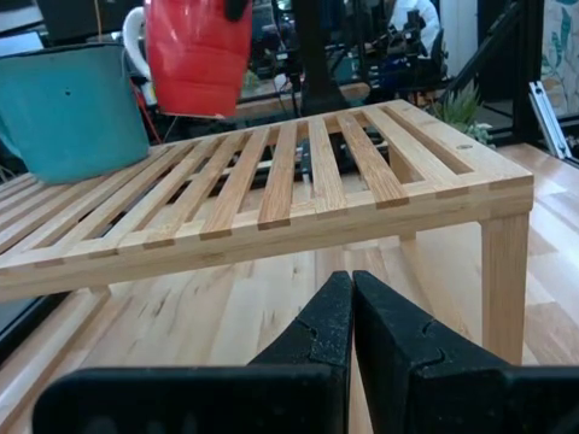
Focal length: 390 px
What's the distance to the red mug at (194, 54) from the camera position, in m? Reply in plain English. In camera coordinates, the red mug at (194, 54) has a depth of 0.312 metres.
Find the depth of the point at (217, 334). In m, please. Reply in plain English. The estimated depth of the point at (217, 334) from the camera is 0.427 metres.
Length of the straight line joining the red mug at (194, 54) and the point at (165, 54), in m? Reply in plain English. Straight-line distance, the red mug at (194, 54) to the point at (165, 54): 0.023 metres.
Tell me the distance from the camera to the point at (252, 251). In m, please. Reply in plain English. The depth of the point at (252, 251) is 0.201 metres.
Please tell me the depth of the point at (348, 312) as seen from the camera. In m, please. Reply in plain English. From where the picture was taken, the point at (348, 312) is about 0.078 metres away.
